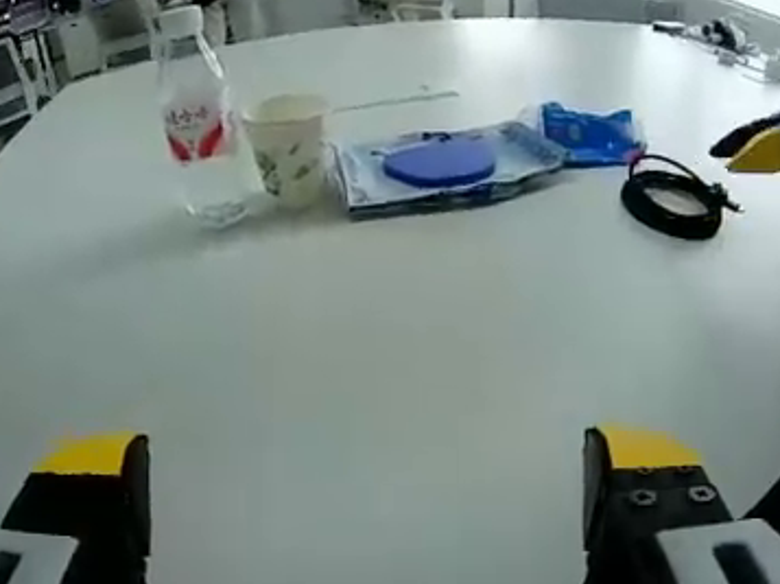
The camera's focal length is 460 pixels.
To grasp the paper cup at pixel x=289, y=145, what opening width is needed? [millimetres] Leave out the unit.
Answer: 59
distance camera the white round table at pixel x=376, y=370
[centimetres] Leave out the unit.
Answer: 24.6
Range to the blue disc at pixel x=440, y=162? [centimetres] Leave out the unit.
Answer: 41.4
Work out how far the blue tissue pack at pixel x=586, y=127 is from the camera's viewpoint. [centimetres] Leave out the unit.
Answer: 45.3
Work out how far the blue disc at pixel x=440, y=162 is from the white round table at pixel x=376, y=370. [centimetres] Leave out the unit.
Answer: 22.7
